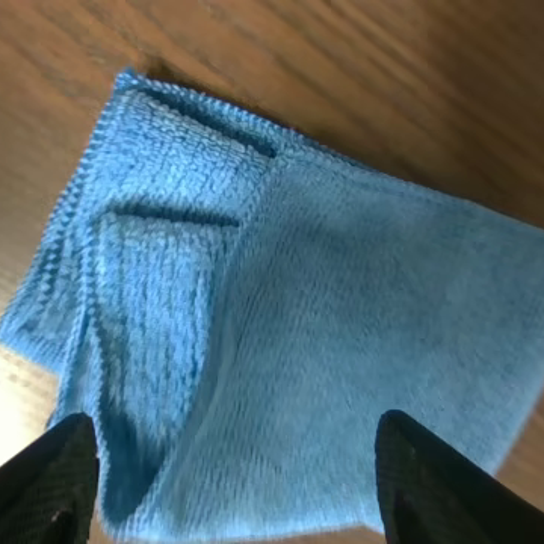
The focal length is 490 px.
**Question:** The blue cloth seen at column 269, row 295 is the target. How far do I shift sideways and vertically to align?
**Answer:** right: 0.012 m, up: 0.002 m

